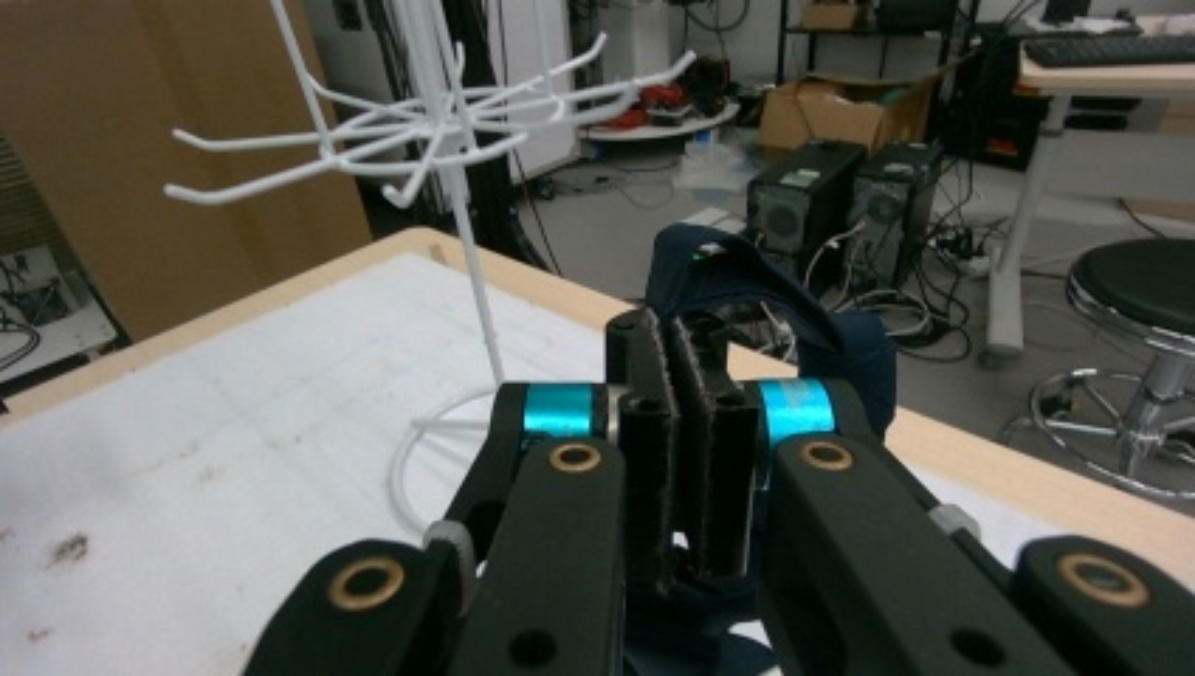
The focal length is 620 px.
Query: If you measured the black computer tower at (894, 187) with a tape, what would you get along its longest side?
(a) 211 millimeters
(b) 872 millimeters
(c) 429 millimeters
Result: c
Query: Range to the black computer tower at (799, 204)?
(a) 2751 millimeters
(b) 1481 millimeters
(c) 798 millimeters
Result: b
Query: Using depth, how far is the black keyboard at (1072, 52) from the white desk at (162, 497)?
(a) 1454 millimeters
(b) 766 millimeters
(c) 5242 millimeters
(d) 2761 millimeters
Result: a
